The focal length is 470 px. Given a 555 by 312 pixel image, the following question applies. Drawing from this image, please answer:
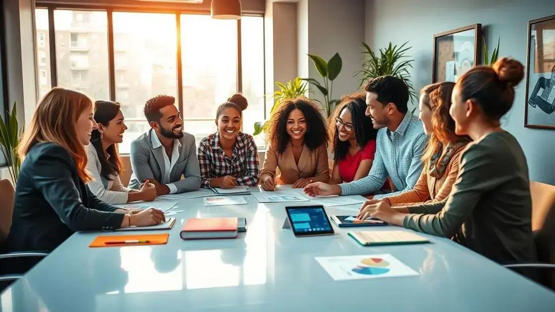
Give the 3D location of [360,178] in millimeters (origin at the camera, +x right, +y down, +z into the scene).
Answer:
(548, 146, 3119)

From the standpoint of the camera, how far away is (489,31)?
3.40 meters

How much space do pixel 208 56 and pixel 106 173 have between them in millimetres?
3916

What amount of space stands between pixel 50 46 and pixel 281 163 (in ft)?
12.9

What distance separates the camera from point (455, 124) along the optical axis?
210 centimetres

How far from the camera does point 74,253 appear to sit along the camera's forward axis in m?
1.61

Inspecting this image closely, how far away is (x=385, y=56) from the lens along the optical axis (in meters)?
4.55

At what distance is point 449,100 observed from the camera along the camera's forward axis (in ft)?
7.06

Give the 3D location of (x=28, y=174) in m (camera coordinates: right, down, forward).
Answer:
(-0.99, 0.07, 1.88)

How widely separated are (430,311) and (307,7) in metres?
4.96

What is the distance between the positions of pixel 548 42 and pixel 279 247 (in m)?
2.19

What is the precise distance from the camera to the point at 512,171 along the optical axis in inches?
65.6

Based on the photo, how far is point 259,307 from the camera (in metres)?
1.15

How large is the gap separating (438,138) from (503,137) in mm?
545

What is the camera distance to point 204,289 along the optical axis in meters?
1.27

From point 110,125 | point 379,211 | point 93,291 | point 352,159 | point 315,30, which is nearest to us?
point 93,291

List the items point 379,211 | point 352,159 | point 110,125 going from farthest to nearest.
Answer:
point 352,159, point 110,125, point 379,211

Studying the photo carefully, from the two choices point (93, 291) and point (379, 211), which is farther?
point (379, 211)

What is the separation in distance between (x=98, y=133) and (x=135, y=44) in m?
3.74

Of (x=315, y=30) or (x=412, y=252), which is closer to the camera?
(x=412, y=252)

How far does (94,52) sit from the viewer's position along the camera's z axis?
6.01 m

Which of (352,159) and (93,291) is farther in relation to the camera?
(352,159)

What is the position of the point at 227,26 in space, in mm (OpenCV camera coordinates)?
(-671, -1747, 6371)
